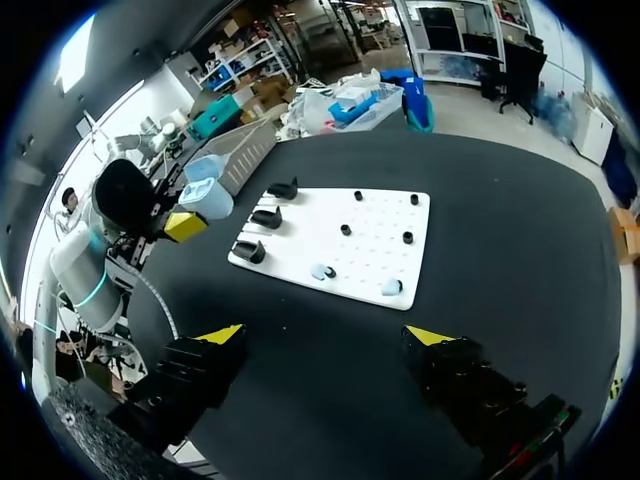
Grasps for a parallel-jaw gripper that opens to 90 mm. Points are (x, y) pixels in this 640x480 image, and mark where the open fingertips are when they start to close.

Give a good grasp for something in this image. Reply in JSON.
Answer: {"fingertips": [[307, 282], [345, 277]]}

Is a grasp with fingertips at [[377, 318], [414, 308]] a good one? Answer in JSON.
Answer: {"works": false, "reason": "slips"}

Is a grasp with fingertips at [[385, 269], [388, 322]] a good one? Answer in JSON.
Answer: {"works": true}

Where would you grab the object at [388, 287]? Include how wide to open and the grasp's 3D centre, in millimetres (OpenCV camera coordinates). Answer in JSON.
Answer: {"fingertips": [[373, 299], [409, 289]], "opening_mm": 39, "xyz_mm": [69, 45, 206]}

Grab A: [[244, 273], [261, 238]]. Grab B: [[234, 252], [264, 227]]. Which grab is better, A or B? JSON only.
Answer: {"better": "A", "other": "slips"}

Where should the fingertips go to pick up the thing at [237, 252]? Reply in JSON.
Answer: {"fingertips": [[245, 272], [263, 239]]}

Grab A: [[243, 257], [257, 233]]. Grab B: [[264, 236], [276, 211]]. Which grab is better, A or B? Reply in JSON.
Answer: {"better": "B", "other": "misses"}

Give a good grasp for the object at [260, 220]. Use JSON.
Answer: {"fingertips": [[251, 228], [293, 215]]}

